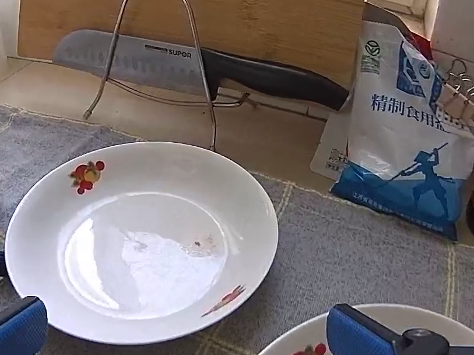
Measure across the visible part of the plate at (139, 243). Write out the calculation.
Physical span ~ 17.8 cm
Opposite edges: (7, 265), (276, 220)
Apparent span = sqrt((276 - 7)**2 + (265 - 220)**2) = 273 px
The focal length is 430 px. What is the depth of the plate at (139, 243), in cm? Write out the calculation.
Distance from the camera = focal length * physical span / apparent span = 430 * 17.8 / 273 = 28.0 cm
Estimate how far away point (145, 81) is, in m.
0.408
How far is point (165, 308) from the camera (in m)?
0.268
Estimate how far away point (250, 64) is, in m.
0.349
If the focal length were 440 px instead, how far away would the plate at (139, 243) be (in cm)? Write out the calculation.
Distance from the camera = focal length * physical span / apparent span = 440 * 17.8 / 273 = 28.7 cm
